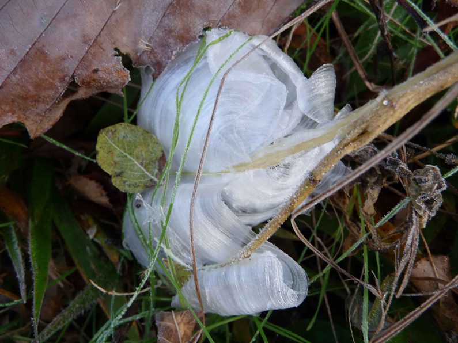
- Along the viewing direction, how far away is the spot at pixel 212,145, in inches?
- Roughly 7.9in.
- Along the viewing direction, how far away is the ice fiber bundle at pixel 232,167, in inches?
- Roughly 7.8in.
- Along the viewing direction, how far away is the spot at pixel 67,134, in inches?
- Roughly 9.3in.
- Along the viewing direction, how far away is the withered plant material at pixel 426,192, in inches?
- Roughly 7.7in.
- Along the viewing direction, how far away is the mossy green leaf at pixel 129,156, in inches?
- Roughly 8.5in.
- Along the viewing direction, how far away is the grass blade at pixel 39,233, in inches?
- Roughly 8.8in.
